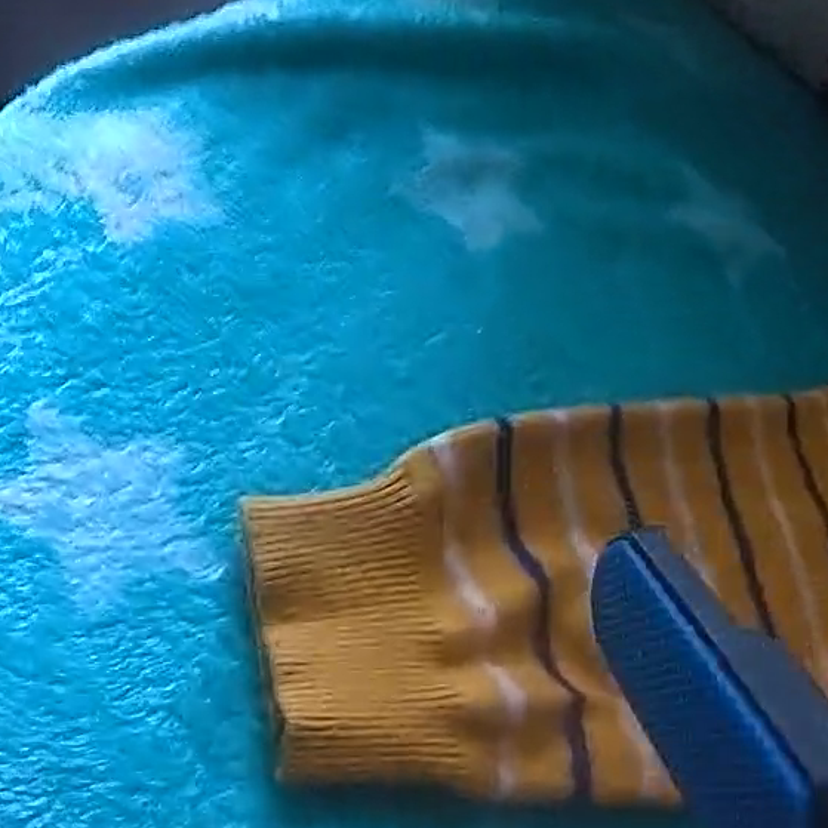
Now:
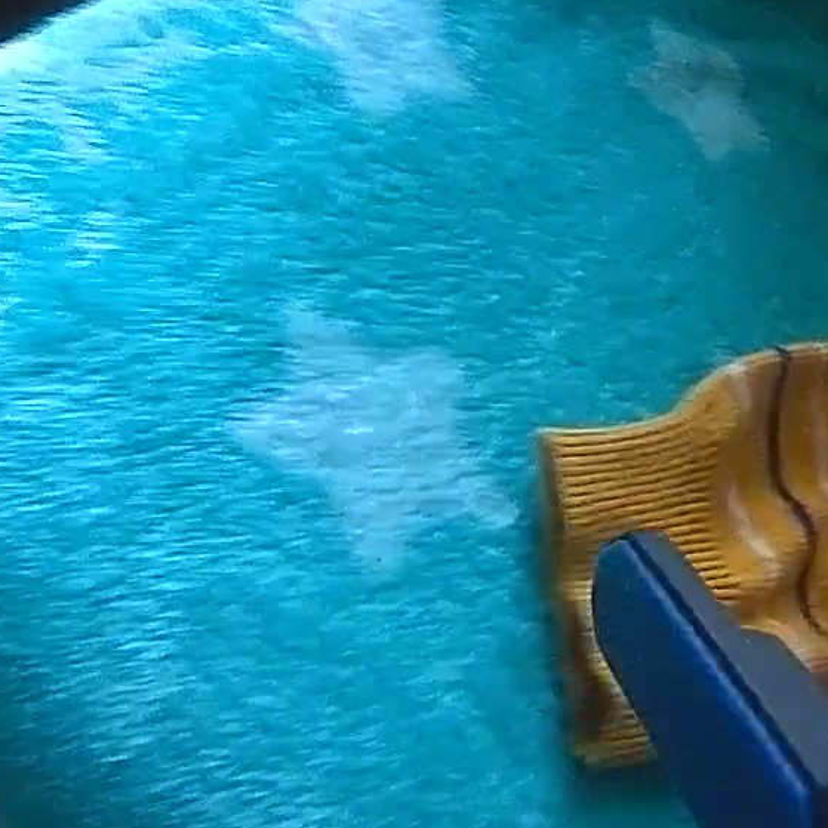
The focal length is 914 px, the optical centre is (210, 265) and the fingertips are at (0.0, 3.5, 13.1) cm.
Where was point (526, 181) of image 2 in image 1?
[266, 290]
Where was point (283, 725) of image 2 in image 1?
[6, 728]
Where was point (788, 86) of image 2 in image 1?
[580, 170]
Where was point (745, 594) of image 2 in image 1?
[453, 641]
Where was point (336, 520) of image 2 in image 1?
[58, 572]
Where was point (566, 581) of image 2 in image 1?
[266, 625]
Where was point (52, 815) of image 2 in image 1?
out of view
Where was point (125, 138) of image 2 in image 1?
out of view
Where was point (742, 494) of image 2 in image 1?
[465, 551]
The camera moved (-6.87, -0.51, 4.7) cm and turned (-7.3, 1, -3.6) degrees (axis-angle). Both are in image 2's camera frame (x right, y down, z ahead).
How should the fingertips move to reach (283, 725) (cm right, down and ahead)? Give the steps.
Same point in image 1: (6, 728)
Lens distortion: too large to triangulate
Depth ≈ 14.9 cm
Right of the camera ≈ 1.3 cm
Down from the camera ≈ 8.3 cm
From the fingertips = (right, down, depth) - fingertips = (1.3, 8.3, 14.9) - (0.0, 3.5, 13.1) = (1.3, 4.8, 1.8) cm
Between the fingers? no
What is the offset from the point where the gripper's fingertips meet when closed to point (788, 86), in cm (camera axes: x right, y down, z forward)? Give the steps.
Same point in image 1: (580, 170)
Lens distortion: too large to triangulate
Depth ≈ 27.4 cm
Right of the camera ≈ 20.6 cm
Down from the camera ≈ -6.4 cm
From the fingertips = (right, down, depth) - fingertips = (20.6, -6.4, 27.4) - (0.0, 3.5, 13.1) = (20.6, -9.9, 14.3) cm
Between the fingers? no
